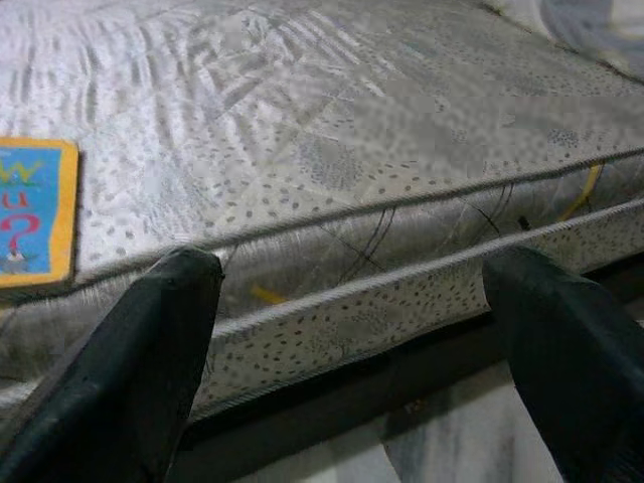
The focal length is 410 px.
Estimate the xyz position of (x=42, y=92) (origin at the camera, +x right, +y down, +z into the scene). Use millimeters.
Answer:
(-316, -165, 465)

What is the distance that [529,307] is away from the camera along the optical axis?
8.0 cm

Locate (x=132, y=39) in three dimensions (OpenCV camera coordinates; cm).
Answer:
(-27.7, -29.0, 60.0)

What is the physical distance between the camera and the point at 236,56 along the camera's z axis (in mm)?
586

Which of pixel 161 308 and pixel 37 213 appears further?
pixel 37 213

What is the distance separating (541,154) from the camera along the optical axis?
1.533 feet

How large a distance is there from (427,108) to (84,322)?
441 millimetres

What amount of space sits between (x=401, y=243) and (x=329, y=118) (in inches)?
7.35

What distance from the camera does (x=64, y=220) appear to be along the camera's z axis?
31.3cm

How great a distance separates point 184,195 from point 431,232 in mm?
226

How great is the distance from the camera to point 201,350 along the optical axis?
9.2 centimetres

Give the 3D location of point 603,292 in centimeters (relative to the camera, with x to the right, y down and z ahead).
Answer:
(5.0, 1.0, 7.3)

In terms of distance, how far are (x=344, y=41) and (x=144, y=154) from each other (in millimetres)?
422

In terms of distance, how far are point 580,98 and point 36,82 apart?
720 mm

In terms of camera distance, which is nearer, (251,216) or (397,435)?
(251,216)

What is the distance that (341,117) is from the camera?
1.578 feet

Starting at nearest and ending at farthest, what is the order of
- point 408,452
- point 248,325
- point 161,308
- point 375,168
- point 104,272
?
point 161,308 < point 104,272 < point 248,325 < point 375,168 < point 408,452

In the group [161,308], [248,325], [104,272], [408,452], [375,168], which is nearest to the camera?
[161,308]

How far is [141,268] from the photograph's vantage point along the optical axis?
29.5 cm

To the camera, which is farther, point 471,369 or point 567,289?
point 471,369

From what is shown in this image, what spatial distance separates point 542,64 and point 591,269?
0.35 metres

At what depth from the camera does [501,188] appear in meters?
0.42

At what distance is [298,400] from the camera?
461mm
